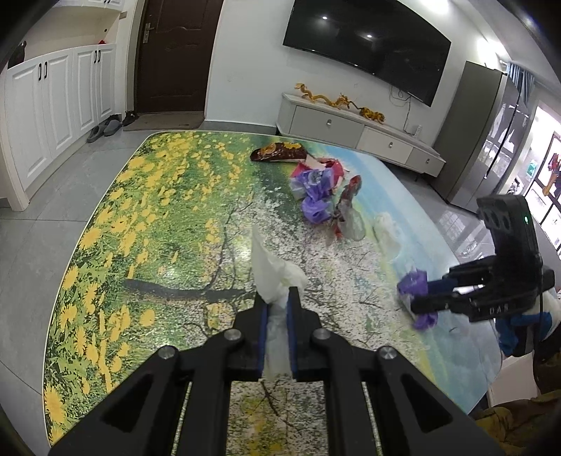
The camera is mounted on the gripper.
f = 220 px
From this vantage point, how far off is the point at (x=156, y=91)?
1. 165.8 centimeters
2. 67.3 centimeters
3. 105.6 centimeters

1

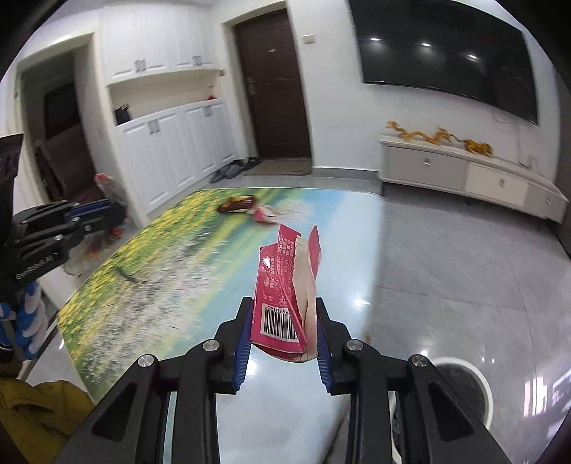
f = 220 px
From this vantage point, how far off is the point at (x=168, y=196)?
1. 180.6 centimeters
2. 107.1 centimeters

1

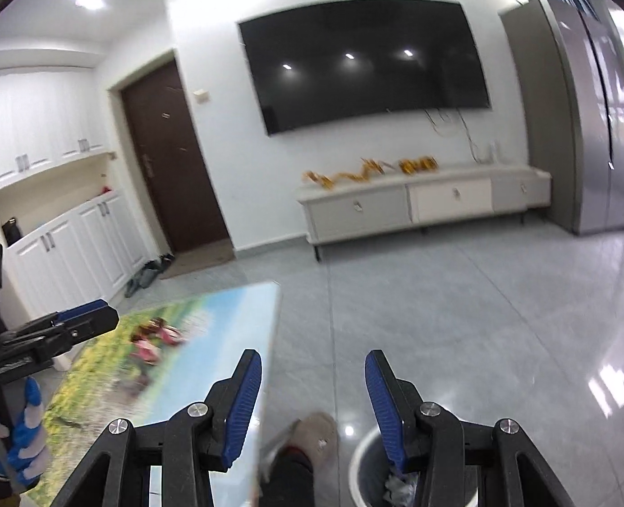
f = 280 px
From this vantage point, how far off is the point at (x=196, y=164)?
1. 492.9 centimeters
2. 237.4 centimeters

2

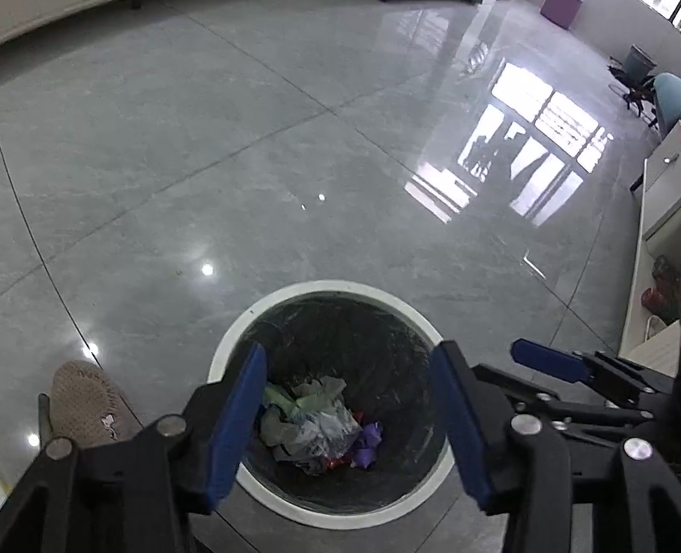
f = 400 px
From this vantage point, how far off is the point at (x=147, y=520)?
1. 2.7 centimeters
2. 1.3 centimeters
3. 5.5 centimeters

3

